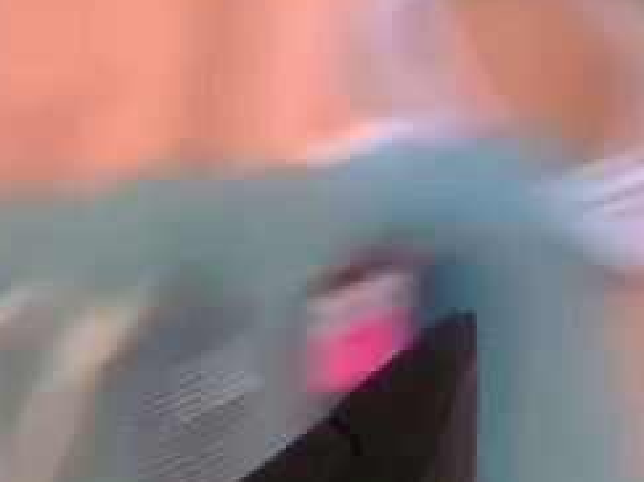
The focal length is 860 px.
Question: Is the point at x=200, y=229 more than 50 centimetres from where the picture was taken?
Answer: no

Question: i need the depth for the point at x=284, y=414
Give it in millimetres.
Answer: about 249 millimetres

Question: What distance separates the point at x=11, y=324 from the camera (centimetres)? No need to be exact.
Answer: about 25 centimetres

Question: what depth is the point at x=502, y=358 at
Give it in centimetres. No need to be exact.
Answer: about 26 centimetres

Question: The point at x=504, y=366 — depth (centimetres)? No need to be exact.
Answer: about 26 centimetres

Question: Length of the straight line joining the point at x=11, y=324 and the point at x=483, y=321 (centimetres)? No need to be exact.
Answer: about 13 centimetres

